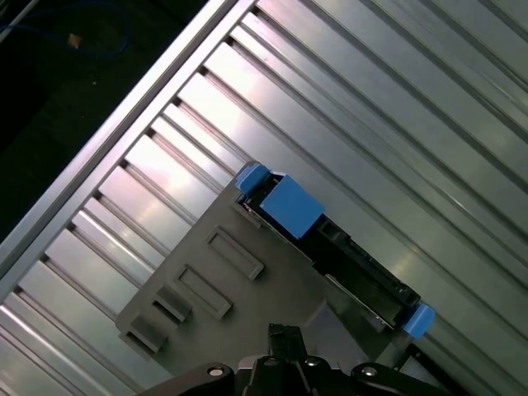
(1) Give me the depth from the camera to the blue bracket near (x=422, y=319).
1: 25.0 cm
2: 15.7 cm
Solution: 2
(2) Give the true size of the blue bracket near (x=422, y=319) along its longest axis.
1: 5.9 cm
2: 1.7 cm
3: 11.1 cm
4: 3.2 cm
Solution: 2
